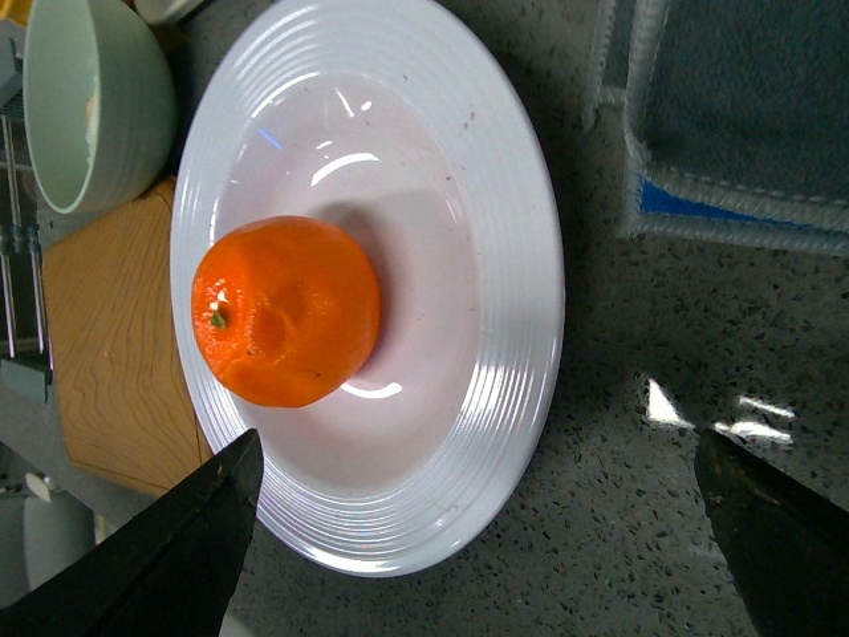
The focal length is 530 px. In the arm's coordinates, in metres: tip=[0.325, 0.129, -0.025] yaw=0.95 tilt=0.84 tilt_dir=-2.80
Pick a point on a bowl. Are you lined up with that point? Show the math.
Bowl: at (98, 89)
Spot straight below the gripper: (627, 385)
Error right in the image ≈ -0.251 m
Error up in the image ≈ 0.126 m
Image right, in the arm's axes = (cos(yaw), sin(yaw)) = (cos(0.95), sin(0.95)) = (0.582, 0.813)
Image up, in the arm's axes = (-sin(yaw), cos(yaw)) = (-0.813, 0.582)
Move = error right × image right + error up × image up = -0.251 × (0.582, 0.813) + 0.126 × (-0.813, 0.582) = (-0.249, -0.131) m
New position = tip + move = (0.325, 0.129) + (-0.249, -0.131) = (0.076, -0.002) m
Distance to move = √((-0.249)² + (-0.131)²) = 0.281 m
Lined up (within 0.02 m)? 0.281 ≥ 0.02, so no
